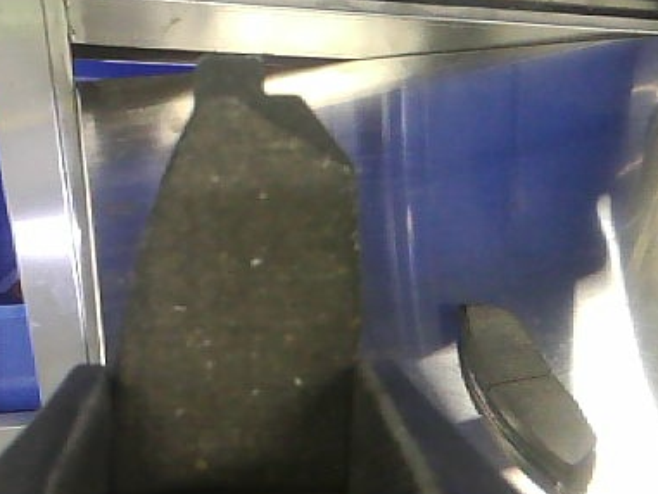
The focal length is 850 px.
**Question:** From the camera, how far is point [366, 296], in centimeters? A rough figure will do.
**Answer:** Looks like 47 centimeters.

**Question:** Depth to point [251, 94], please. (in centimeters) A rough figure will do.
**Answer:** 12 centimeters or so.

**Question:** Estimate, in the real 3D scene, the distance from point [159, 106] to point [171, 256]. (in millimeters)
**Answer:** Roughly 517 millimeters in a straight line.

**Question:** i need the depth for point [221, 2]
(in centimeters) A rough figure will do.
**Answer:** It's 63 centimeters away.

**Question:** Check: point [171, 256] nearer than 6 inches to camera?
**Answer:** yes

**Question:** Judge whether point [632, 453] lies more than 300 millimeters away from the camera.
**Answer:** yes

